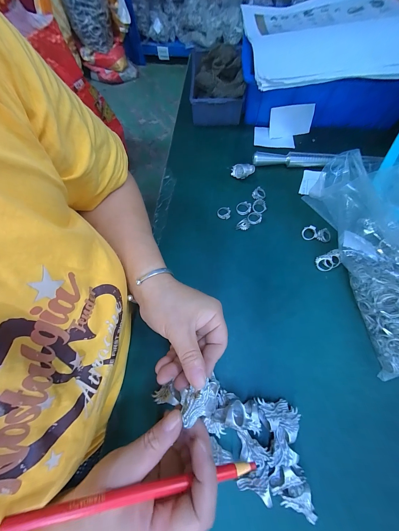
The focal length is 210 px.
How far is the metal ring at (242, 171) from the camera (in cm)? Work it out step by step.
Edge pixels: (230, 171), (254, 171)
Actual size ≈ 4.2 cm
Size in pixels = 254 - 230 = 24 px
Distance = focal length * actual size / size in pixels = 210 * 4.2 / 24 = 36.8 cm
